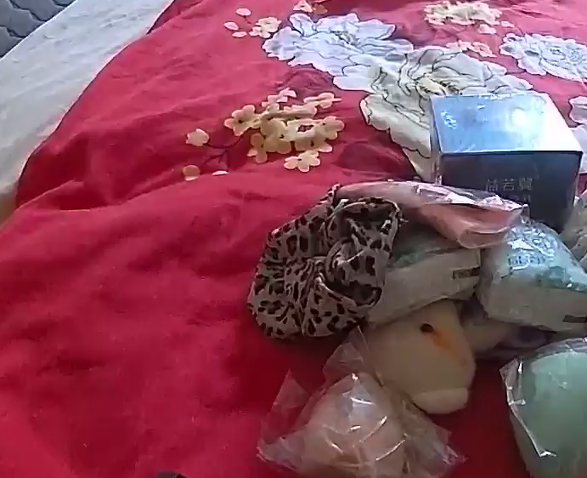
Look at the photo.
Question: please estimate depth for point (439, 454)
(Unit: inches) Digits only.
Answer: 7.2

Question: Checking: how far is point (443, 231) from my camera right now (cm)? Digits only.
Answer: 20.5

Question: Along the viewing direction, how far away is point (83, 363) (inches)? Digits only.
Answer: 9.8

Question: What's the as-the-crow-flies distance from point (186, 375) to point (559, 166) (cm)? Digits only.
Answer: 21.3

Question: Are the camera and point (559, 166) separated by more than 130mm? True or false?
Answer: True

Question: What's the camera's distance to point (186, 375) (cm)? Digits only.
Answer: 24.6

